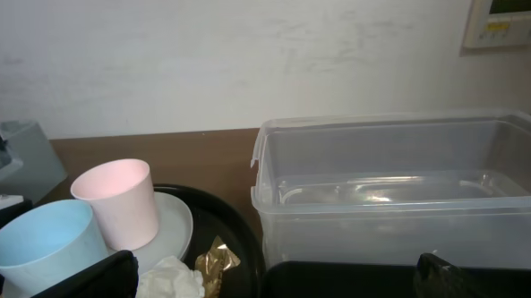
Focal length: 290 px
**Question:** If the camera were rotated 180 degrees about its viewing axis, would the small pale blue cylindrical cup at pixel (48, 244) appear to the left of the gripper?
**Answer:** no

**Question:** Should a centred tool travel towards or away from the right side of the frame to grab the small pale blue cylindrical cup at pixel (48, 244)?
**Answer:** away from

